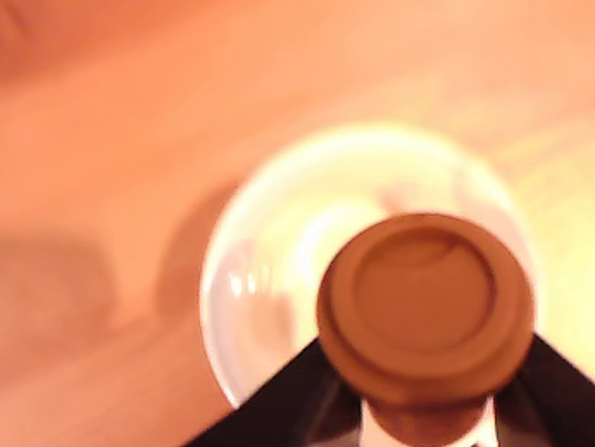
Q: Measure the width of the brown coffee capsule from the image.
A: Around 26 mm, I'd say.
